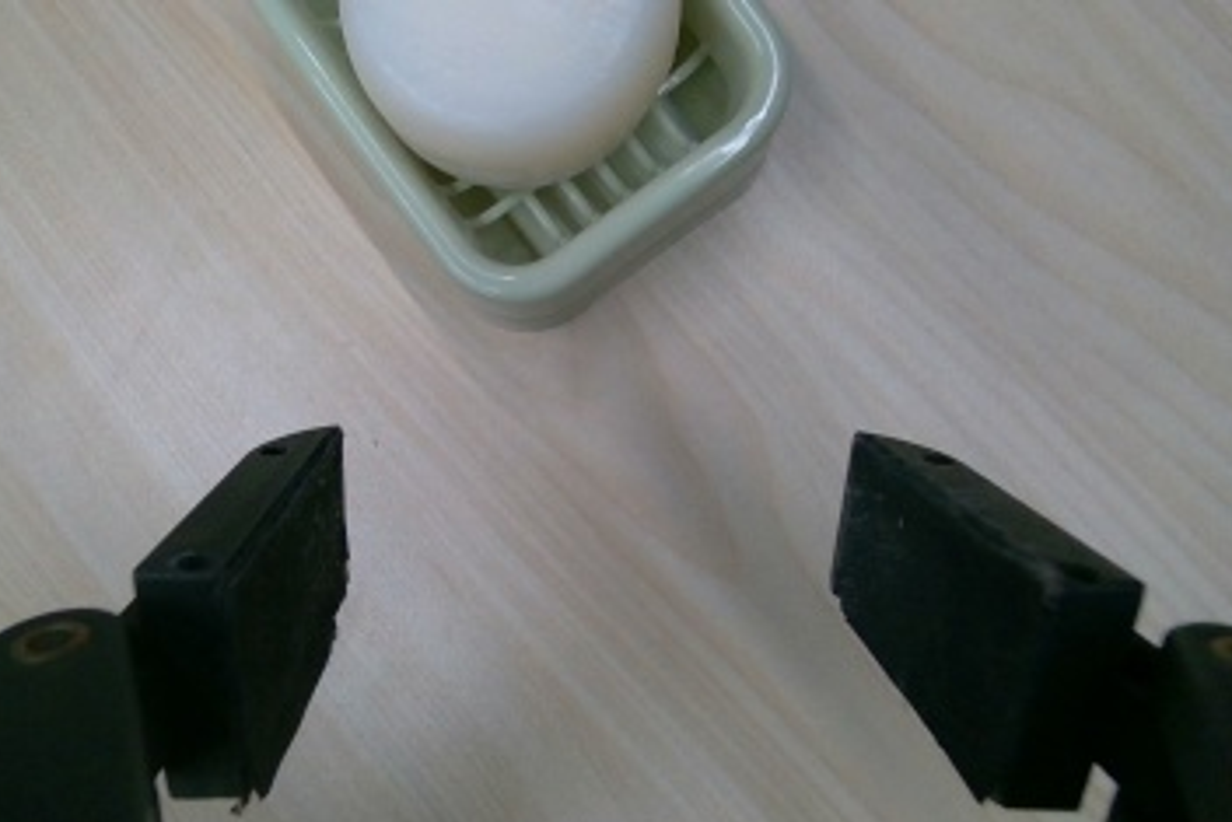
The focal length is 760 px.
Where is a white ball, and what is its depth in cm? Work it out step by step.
Position in the image: (509, 82)
Endpoints: (369, 94), (656, 94)
Apparent size = 656 − 369 = 287 px
Physical size ≈ 5.5 cm
Distance from the camera = focal length × physical size / apparent size = 760 × 5.5 / 287 = 14.6 cm
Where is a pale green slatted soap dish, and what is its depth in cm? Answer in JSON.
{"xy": [659, 183], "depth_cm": 15.7}
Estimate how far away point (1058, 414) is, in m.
0.18
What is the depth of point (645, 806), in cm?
18.7
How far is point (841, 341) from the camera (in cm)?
18.1
